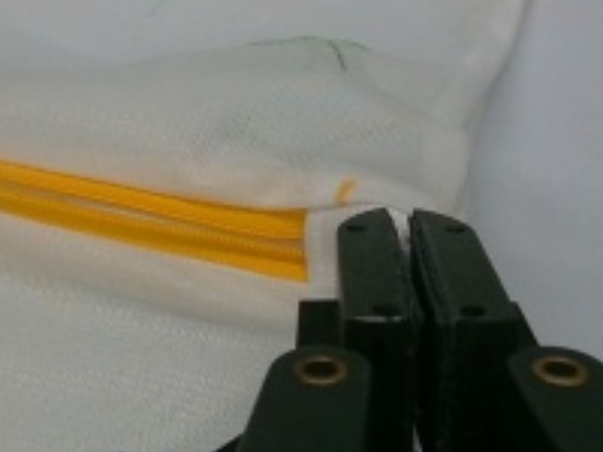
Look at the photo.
closest to lens, pixel (91,408) or pixel (402,378) = pixel (402,378)
pixel (52,61) vs pixel (562,296) farther = pixel (52,61)
dist pixel (146,143) to pixel (52,61) (cm) = 6.4
further back: pixel (438,43) or pixel (387,236) = pixel (438,43)
